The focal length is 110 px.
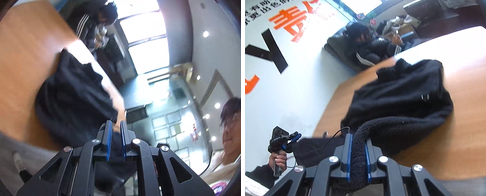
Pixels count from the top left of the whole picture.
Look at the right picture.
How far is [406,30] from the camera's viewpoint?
1.23 meters

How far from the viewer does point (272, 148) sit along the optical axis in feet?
1.20

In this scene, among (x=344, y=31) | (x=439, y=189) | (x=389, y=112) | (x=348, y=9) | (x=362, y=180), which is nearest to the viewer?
(x=439, y=189)

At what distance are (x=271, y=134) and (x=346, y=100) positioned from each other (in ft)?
2.14

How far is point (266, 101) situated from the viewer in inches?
25.04

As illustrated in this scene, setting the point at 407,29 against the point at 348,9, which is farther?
the point at 348,9

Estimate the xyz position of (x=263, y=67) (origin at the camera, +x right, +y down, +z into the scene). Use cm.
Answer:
(-83.6, -28.1, 64.5)

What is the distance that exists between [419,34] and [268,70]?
1.67 meters

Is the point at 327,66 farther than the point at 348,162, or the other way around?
the point at 327,66

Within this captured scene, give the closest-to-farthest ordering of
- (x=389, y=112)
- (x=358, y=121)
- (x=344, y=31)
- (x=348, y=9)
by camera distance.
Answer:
(x=389, y=112) < (x=358, y=121) < (x=344, y=31) < (x=348, y=9)

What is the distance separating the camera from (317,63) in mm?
1055

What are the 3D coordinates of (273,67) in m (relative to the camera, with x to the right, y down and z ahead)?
(-0.766, -0.279, 0.718)

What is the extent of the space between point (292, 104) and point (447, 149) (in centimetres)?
99.8

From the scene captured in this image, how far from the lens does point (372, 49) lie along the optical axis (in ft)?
3.13

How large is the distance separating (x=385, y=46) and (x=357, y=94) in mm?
583

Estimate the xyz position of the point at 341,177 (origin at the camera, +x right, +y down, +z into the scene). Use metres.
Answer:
(-0.015, 0.051, 0.060)

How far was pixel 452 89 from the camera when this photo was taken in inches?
11.82

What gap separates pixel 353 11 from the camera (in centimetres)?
159.9

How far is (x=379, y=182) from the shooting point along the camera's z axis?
0.06 meters

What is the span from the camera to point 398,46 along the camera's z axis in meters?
0.87

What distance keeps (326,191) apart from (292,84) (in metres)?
1.00

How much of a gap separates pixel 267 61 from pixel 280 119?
0.52 m

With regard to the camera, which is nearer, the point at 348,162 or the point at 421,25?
the point at 348,162
